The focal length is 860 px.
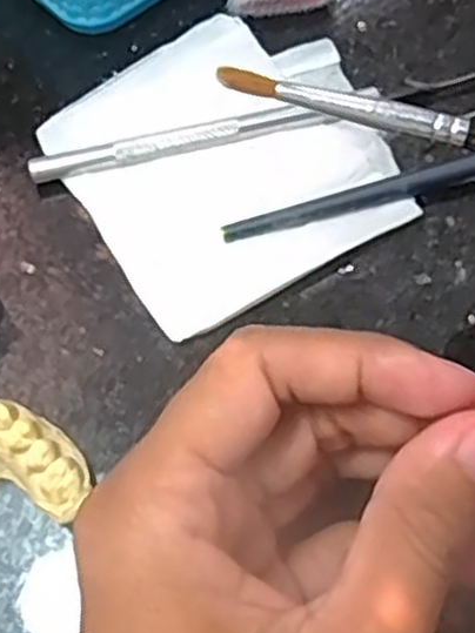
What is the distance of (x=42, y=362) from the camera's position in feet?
0.817

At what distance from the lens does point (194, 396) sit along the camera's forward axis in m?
0.173

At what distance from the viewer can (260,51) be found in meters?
0.279

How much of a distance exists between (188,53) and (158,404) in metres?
0.116

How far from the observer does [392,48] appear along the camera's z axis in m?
0.293

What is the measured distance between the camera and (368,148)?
272 millimetres

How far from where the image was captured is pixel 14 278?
0.259 m

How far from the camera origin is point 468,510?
170mm

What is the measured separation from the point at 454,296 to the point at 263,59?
0.099m

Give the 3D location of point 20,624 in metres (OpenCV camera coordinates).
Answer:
(-0.055, 0.076, 0.225)

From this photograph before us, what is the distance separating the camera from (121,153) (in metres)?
0.266

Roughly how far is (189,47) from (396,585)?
18.4 cm

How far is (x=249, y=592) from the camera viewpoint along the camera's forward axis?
0.551 feet

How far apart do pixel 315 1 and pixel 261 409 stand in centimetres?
17.8

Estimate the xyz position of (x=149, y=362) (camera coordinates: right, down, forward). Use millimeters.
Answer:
(-25, 12, 249)

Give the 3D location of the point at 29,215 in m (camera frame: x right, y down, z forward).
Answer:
(-0.066, -0.032, 0.267)
